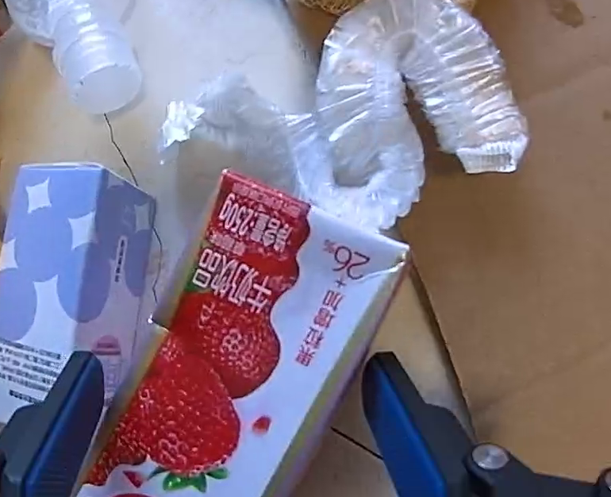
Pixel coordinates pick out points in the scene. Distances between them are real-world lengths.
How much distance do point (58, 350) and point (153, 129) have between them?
85 mm

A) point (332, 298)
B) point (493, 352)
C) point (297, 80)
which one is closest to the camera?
point (332, 298)

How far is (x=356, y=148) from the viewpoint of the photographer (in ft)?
0.406

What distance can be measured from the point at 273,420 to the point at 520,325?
72 millimetres

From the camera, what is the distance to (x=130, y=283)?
0.139 meters

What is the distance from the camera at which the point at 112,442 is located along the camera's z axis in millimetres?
104

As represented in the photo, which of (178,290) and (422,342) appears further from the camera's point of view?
(422,342)

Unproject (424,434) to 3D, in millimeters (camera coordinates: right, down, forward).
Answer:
(24, 36, 88)

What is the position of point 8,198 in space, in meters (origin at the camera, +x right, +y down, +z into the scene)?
(-0.120, -0.020, 0.170)

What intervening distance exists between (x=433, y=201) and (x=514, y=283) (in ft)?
0.108

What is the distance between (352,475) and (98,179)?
0.112 meters

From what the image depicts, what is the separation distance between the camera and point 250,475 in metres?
0.100

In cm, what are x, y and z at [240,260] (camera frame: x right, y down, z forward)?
(-1.4, 0.3, 10.6)

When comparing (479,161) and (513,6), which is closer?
(479,161)

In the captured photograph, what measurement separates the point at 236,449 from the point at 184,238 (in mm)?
75

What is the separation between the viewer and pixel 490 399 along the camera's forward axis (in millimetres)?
123

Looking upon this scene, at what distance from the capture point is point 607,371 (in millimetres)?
117

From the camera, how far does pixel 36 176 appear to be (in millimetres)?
130

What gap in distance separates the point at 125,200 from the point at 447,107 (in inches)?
3.71

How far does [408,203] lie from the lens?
0.392ft

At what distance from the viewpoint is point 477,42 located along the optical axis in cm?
11.2

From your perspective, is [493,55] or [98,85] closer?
[493,55]

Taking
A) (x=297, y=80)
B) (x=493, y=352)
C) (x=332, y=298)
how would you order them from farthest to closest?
(x=297, y=80) → (x=493, y=352) → (x=332, y=298)
